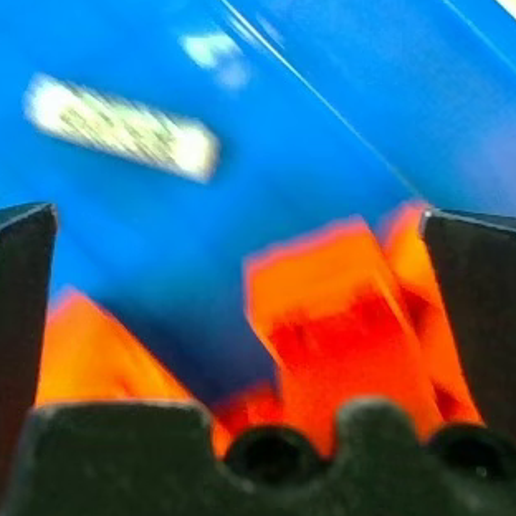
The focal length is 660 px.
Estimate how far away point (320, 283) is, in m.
0.137
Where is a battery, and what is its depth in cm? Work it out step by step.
Location: (121, 128)
Opposite edges: (25, 99), (218, 157)
Size in the image = √((218 - 25)² + (157 - 99)²) = 202 px
Real size ≈ 5.3 cm
Distance = focal length · real size / size in the image = 660 · 5.3 / 202 = 17.3 cm
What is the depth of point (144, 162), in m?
0.171
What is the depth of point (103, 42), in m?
0.180
